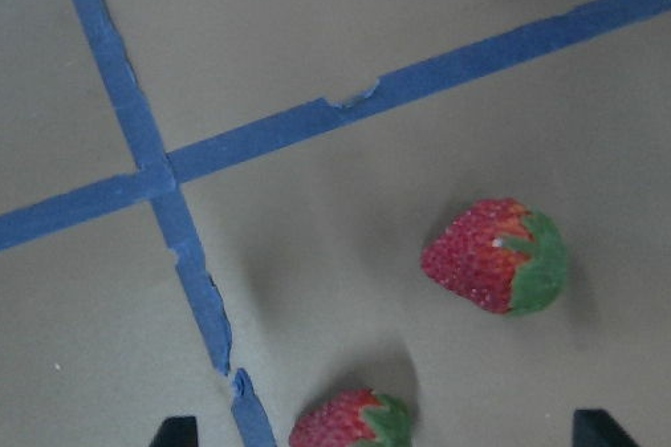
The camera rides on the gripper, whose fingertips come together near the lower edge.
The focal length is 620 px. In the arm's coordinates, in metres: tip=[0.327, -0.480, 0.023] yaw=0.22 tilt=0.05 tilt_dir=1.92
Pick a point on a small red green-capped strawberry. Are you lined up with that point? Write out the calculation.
Small red green-capped strawberry: pixel (352, 443)
Where the gripper would land: (379, 416)
Offset right in the picture ≈ -0.009 m
Offset up in the picture ≈ -0.006 m
Picture right, in the arm's axes = (cos(yaw), sin(yaw)) = (cos(0.22), sin(0.22)) = (0.976, 0.218)
Picture up, in the arm's axes = (-sin(yaw), cos(yaw)) = (-0.218, 0.976)
Move = offset right · picture right + offset up · picture up = -0.009 · (0.976, 0.218) + (-0.006) · (-0.218, 0.976) = (-0.007, -0.008) m
Goal = tip + move = (0.327, -0.480) + (-0.007, -0.008) = (0.320, -0.488) m
Distance to move = √((-0.007)² + (-0.008)²) = 0.011 m
Lined up (within 0.02 m)? 0.011 < 0.02, so yes
